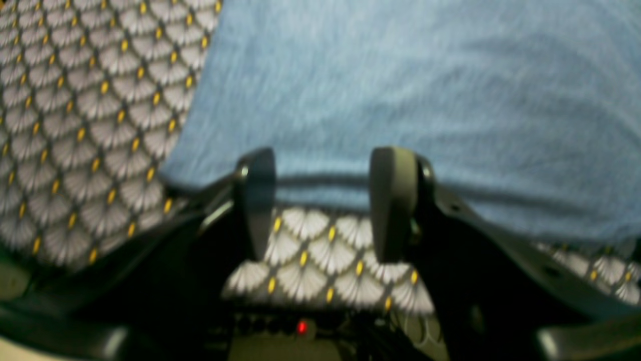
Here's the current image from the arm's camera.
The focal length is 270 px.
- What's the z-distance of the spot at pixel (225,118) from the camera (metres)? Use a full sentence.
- The camera sees the spot at pixel (225,118) at a depth of 0.214 metres.
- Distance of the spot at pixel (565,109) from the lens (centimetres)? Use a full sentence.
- The estimated depth of the spot at pixel (565,109) from the camera is 23.7 centimetres.
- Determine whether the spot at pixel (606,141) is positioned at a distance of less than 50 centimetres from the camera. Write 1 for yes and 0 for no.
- 1
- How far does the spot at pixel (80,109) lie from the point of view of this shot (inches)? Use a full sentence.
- Relative to the camera, the spot at pixel (80,109) sits at a depth of 8.2 inches.
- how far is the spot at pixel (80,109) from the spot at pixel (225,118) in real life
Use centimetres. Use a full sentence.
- The spot at pixel (225,118) and the spot at pixel (80,109) are 11.1 centimetres apart.
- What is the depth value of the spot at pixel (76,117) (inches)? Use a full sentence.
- The camera is separated from the spot at pixel (76,117) by 8.1 inches.
